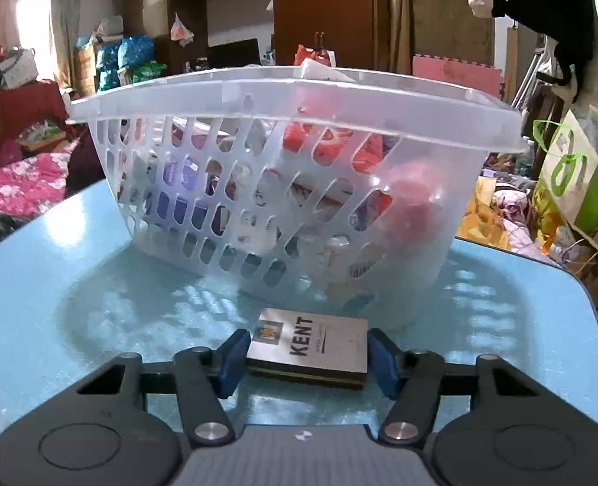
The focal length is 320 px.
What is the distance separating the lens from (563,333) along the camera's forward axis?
165mm

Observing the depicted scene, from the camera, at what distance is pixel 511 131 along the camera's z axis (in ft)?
0.30

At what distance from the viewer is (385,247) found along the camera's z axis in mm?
139

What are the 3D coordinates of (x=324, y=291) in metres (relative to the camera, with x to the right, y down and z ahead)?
(0.014, 0.026, 0.173)

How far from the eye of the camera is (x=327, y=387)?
0.458 ft

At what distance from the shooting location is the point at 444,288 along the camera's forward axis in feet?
0.69

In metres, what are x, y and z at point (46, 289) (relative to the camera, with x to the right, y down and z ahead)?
(-0.209, 0.034, 0.205)

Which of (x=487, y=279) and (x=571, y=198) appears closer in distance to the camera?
(x=487, y=279)

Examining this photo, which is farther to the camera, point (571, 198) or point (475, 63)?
point (475, 63)

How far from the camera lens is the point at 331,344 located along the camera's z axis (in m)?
0.14

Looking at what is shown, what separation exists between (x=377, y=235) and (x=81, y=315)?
0.656 ft

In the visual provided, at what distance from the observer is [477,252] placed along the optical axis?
0.24m

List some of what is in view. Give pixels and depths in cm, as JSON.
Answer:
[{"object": "plastic basket", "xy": [295, 100], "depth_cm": 10.5}, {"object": "cigarette box", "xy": [313, 338], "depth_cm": 13.8}]

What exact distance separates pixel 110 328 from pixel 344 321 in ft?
0.48

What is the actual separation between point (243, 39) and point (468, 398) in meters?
3.35

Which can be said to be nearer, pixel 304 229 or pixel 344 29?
pixel 304 229

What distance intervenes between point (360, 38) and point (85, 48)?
2867 mm

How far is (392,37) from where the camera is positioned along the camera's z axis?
2061 millimetres
